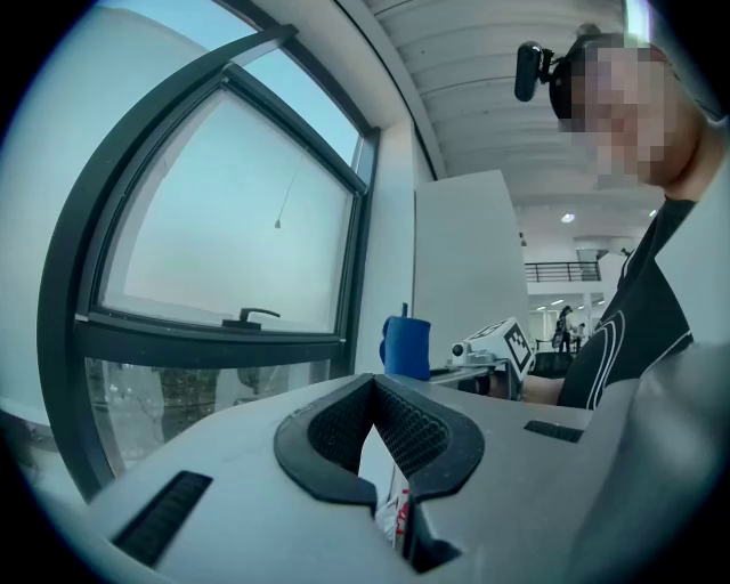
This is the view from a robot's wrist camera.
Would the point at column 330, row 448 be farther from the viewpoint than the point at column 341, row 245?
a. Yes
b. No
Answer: b. No
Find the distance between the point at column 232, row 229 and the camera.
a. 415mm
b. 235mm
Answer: a. 415mm
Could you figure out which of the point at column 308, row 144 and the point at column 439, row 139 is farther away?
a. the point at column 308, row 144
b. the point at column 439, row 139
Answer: b. the point at column 439, row 139
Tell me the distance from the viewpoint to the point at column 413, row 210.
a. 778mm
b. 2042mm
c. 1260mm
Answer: a. 778mm
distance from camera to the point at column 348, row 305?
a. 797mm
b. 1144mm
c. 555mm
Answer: a. 797mm
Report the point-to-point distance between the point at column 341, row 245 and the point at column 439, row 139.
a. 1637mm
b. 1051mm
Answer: a. 1637mm
